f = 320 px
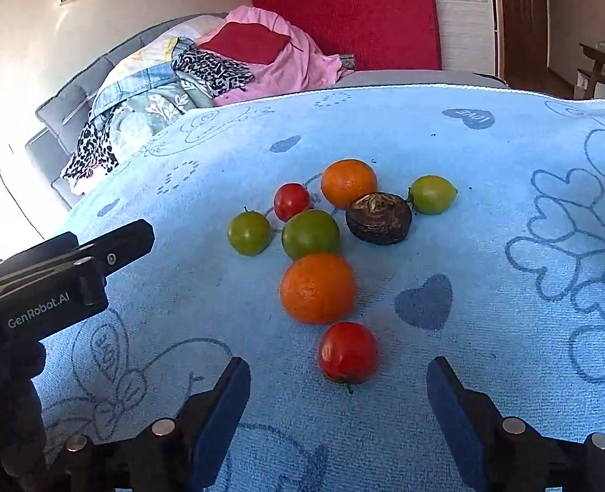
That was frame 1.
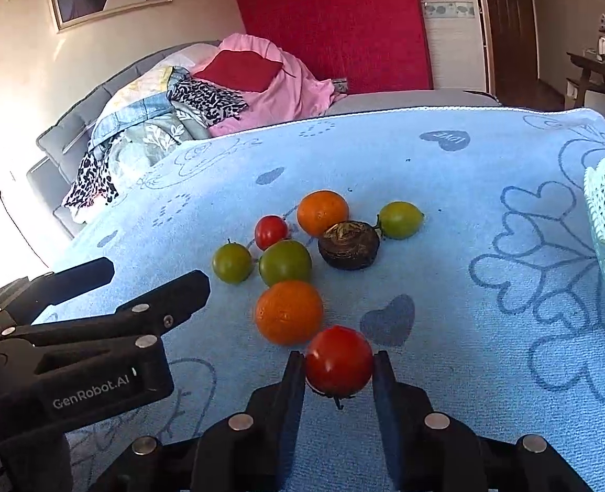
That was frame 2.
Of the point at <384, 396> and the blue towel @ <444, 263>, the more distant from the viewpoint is the blue towel @ <444, 263>.
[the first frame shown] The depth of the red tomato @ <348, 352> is 12.8 cm.
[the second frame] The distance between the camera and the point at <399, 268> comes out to 20.5 cm.
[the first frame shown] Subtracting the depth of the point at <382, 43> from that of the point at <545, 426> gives -235.6 cm.
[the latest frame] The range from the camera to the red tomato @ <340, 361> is 10.5 cm.
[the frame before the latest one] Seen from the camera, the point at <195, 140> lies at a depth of 42.9 cm.
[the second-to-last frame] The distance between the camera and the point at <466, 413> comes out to 6.8 cm.
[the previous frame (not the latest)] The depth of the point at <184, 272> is 22.6 cm.
